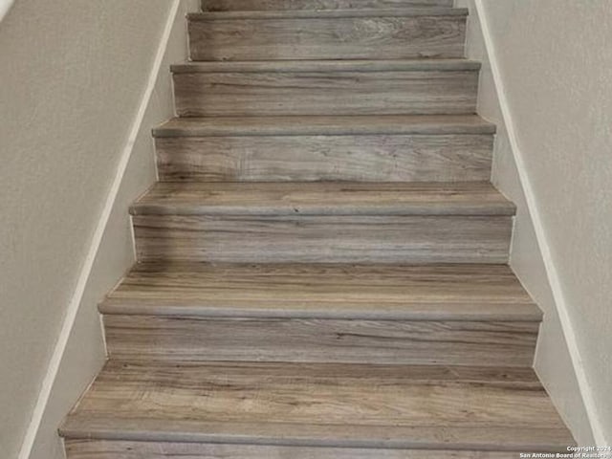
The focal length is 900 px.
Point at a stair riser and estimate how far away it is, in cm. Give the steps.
Position in the image: (322, 341)
Endpoints: (108, 338), (533, 345)
Size in pixels = √((533 - 108)² + (345 - 338)²) = 425 px
Physical size ≈ 91.5 cm
Distance = focal length · physical size / size in pixels = 900 · 91.5 / 425 = 193.8 cm
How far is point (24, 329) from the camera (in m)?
1.669
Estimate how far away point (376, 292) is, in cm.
197.4
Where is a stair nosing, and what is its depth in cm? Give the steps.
Position in the image: (300, 439)
Endpoints: (59, 431), (564, 447)
Size in pixels = √((564 - 59)² + (447 - 431)²) = 505 px
Physical size ≈ 97.5 cm
Distance = focal length · physical size / size in pixels = 900 · 97.5 / 505 = 173.8 cm
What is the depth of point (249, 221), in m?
2.102
